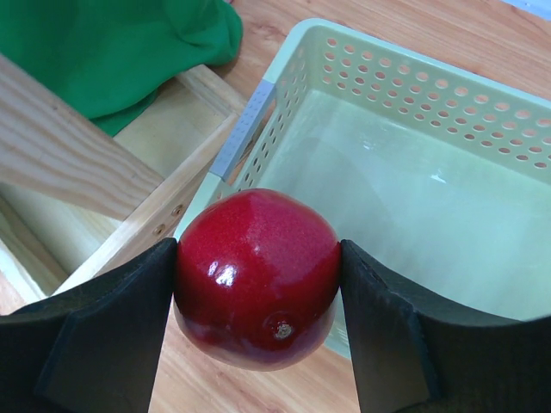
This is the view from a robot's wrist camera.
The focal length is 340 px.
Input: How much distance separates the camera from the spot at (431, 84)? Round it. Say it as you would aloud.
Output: Twenty-five centimetres.
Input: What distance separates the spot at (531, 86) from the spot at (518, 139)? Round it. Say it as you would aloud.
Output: Ten centimetres.
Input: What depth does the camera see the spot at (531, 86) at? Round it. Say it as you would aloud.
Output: Thirty-one centimetres.
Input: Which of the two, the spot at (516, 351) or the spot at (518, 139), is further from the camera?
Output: The spot at (518, 139).
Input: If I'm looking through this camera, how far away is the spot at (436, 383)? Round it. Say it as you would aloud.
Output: Six centimetres.
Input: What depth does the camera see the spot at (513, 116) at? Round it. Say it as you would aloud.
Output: Twenty-four centimetres.
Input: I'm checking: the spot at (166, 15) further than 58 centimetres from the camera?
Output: No.
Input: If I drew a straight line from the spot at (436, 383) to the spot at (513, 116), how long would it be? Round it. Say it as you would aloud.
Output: Twenty-five centimetres.
